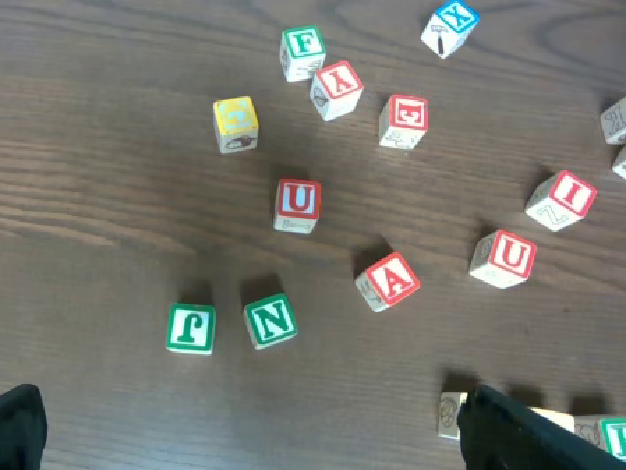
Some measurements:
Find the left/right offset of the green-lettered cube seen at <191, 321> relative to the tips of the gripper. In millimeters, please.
Something like 37 mm to the left.
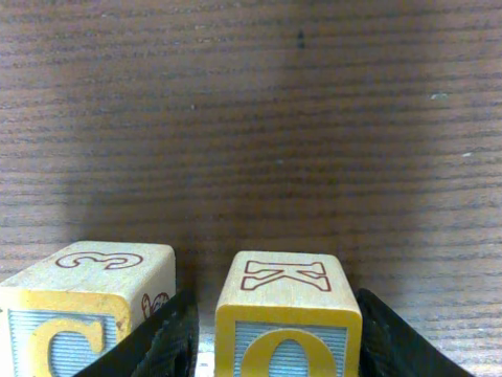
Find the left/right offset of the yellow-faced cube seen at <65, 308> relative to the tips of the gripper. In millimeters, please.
Something like 41 mm to the left.
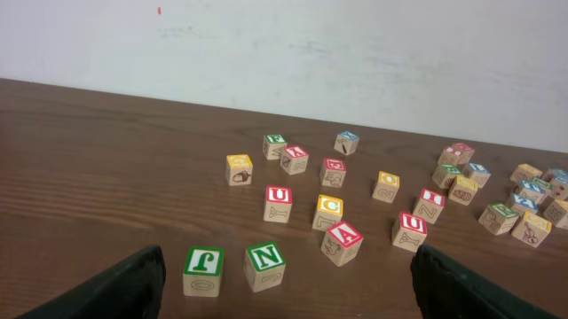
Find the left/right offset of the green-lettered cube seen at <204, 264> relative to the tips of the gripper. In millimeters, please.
Something like 69 mm to the left.
